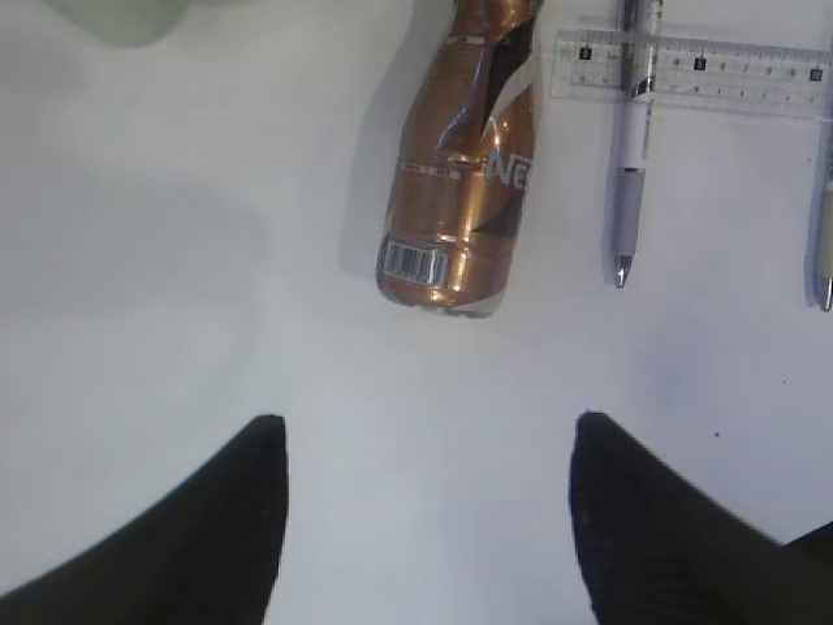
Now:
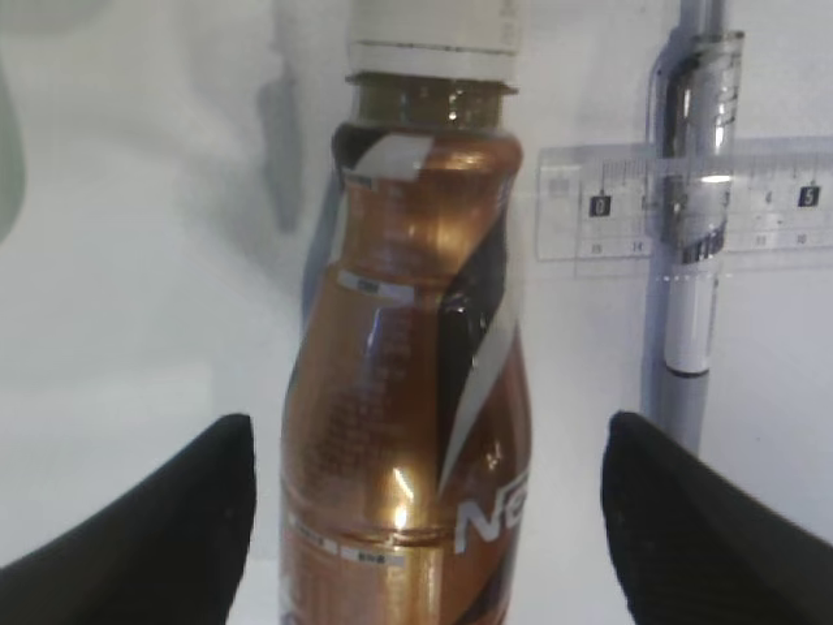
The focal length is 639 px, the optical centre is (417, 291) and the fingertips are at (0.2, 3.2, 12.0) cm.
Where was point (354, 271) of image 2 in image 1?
[456, 35]
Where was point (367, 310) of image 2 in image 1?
[459, 49]
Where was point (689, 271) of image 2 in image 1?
[633, 101]
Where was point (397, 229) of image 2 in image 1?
[479, 10]
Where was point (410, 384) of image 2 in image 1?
[475, 81]
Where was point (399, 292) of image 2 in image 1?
[476, 40]
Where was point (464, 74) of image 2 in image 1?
out of view
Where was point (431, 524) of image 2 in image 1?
[475, 156]
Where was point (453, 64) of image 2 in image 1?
out of view
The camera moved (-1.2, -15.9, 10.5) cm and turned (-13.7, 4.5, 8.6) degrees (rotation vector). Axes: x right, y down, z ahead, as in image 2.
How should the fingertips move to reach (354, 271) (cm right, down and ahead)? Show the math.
Same point in image 1: (456, 35)
Lens distortion: small
Corrected for the turn = (456, 35) rotated by (13.7, -4.5, -8.6) degrees = (351, -165)
Parallax in y = -165 - 271 = -436 px
Pixels from centre = -165 - 291 = -456 px
Depth = (focal length * move down - pixels from centre * move ahead) / parallax = (639 * (-15.9) - (-456) * 10.5) / (-436) = (-10160.1 - (-4788)) / (-436) = -5372.1 / (-436) = 12.3 cm
Right of the camera = (x - centre x) * depth / focal length = (354 - 417) * 12.3 / 639 = -1.2 cm
Down from the camera = (y - centre y) * depth / focal length = (271 - 291) * 12.3 / 639 = -0.4 cm
From the fingertips = (right, down, depth) - fingertips = (-1.2, -0.4, 12.3) - (0.2, 3.2, 12.0) = (-1.4, -3.6, 0.3) cm
Between the fingers? no
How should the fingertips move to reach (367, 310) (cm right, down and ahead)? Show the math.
Same point in image 1: (459, 49)
Lens distortion: small
Corrected for the turn = (459, 49) rotated by (13.7, -4.5, -8.6) degrees = (357, -147)
Parallax in y = -147 - 310 = -457 px
Pixels from centre = -147 - 291 = -438 px
Depth = (focal length * move down - pixels from centre * move ahead) / parallax = (639 * (-15.9) - (-438) * 10.5) / (-457) = (-10160.1 - (-4599)) / (-457) = -5561.1 / (-457) = 12.2 cm
Right of the camera = (x - centre x) * depth / focal length = (367 - 417) * 12.2 / 639 = -1.0 cm
Down from the camera = (y - centre y) * depth / focal length = (310 - 291) * 12.2 / 639 = 0.4 cm
From the fingertips = (right, down, depth) - fingertips = (-1.0, 0.4, 12.2) - (0.2, 3.2, 12.0) = (-1.2, -2.8, 0.2) cm
Between the fingers? no
